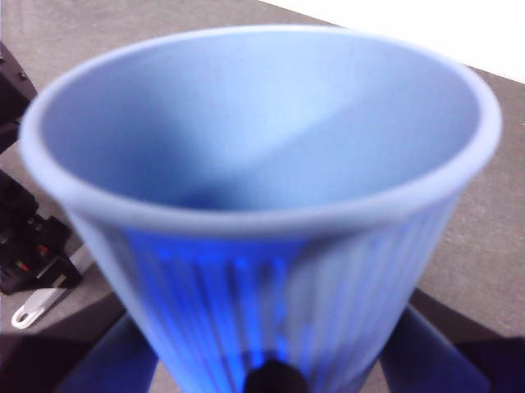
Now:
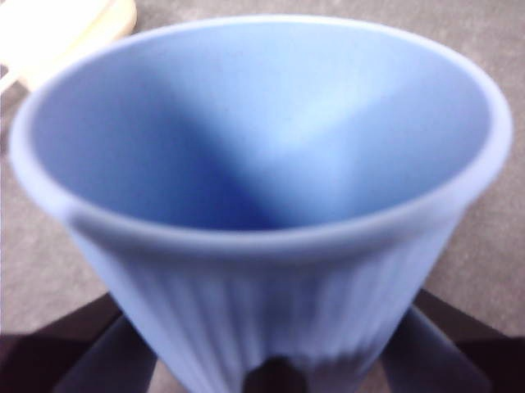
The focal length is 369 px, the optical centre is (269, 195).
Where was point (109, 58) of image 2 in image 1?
moved
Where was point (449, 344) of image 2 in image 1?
on the gripper
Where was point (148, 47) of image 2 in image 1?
moved
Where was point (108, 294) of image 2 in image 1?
on the gripper
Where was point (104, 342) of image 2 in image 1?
on the gripper
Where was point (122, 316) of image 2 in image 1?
on the gripper
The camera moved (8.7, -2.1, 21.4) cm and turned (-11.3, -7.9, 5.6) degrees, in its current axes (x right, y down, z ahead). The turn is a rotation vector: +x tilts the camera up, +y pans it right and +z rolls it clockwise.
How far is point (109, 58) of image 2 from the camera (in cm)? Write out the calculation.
Match in image 1: it moved, so can't triangulate
Depth ~ 8.1 cm
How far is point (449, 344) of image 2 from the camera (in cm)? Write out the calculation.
Match in image 1: it moves with the camera, so can't triangulate
Depth ~ 7.0 cm
